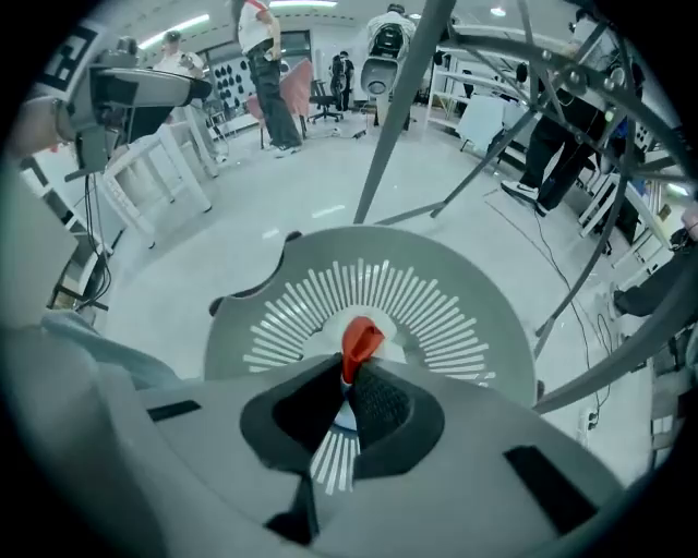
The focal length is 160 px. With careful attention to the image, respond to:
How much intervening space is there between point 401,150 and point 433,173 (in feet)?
1.61

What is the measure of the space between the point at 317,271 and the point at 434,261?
0.565ft

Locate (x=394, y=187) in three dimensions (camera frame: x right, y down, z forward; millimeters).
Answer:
(246, -480, 820)

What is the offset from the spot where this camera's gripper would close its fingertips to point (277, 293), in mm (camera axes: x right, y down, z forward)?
(-99, -26, 123)

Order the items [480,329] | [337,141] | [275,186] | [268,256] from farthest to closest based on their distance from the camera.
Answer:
[337,141] → [275,186] → [268,256] → [480,329]

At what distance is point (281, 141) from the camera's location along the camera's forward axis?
3.917 ft

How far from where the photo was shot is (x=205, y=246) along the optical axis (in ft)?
2.07

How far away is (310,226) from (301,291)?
469mm

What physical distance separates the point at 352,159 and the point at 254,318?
1.27m

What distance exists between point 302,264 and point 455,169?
1470 mm

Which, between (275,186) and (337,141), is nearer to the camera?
(275,186)

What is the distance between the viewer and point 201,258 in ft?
1.94

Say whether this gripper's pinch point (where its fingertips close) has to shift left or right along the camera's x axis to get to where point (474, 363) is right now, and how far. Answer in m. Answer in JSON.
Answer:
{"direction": "right", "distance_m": 0.194}

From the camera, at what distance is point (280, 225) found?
26.54 inches

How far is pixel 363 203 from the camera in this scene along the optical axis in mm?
345

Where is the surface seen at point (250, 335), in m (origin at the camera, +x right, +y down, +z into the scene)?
(-0.139, 0.084, 0.203)

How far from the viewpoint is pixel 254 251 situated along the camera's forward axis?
0.60m

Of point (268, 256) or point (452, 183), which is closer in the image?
point (268, 256)

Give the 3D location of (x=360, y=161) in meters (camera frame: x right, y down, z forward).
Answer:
(0.080, -0.816, 1.038)

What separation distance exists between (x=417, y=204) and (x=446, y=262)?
0.67 meters

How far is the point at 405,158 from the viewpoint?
3.587ft

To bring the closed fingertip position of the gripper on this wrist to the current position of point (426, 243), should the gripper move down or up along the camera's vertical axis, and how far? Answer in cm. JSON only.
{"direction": "up", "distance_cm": 9.4}

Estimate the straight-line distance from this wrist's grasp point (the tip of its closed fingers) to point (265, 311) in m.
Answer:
0.16

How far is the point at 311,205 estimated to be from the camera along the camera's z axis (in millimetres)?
743

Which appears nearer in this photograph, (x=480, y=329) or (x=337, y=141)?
(x=480, y=329)

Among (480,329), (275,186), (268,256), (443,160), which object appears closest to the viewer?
(480,329)

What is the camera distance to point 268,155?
1280 mm
